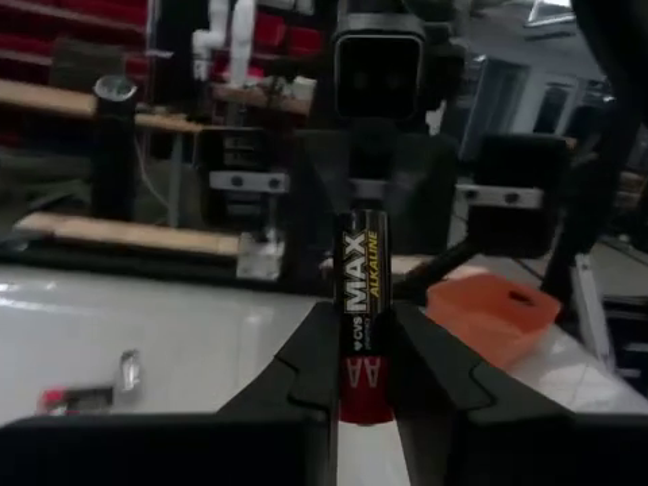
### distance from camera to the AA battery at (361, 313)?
Approximately 0.10 m.

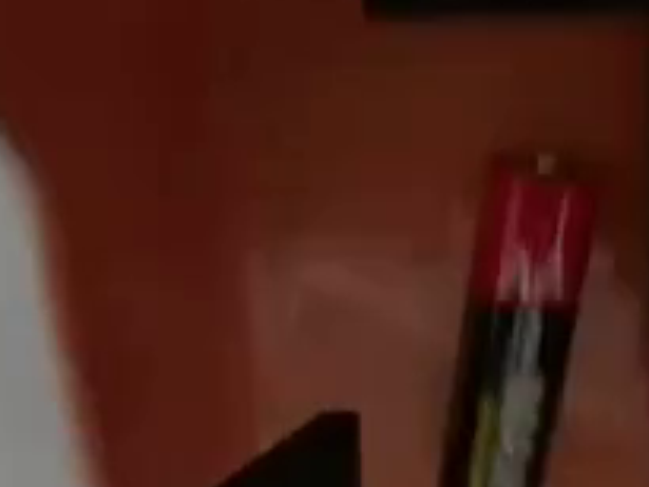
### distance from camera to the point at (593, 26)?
Approximately 0.12 m.

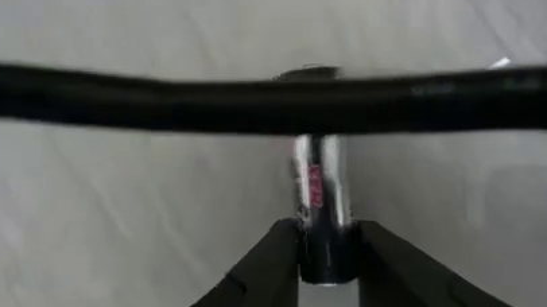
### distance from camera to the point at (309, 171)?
Approximately 0.09 m.

